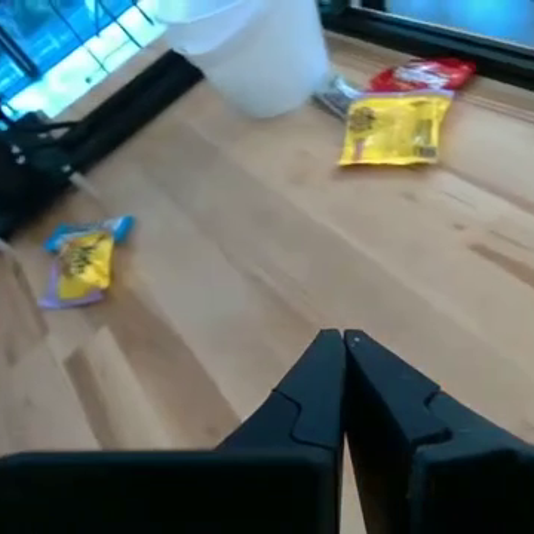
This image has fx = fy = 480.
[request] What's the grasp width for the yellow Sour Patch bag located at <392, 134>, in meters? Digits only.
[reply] 0.077
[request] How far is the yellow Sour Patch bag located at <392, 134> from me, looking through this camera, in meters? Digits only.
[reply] 0.379
